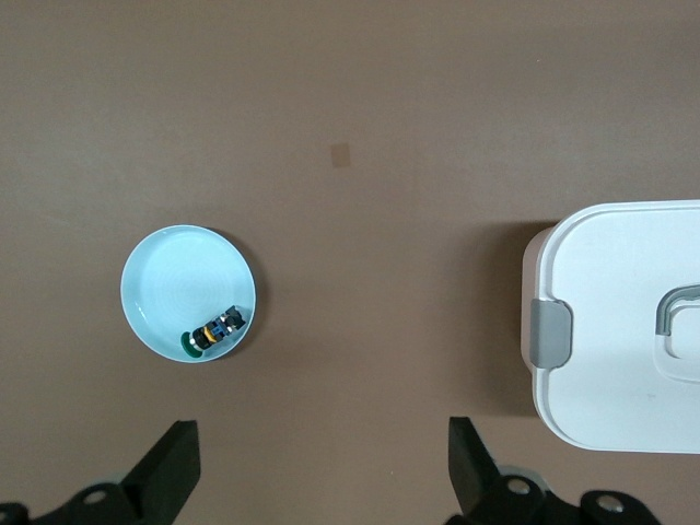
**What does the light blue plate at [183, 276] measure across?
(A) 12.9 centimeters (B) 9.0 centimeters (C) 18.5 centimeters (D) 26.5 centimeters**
(C) 18.5 centimeters

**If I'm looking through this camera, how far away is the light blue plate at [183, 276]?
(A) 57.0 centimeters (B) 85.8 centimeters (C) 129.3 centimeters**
(A) 57.0 centimeters

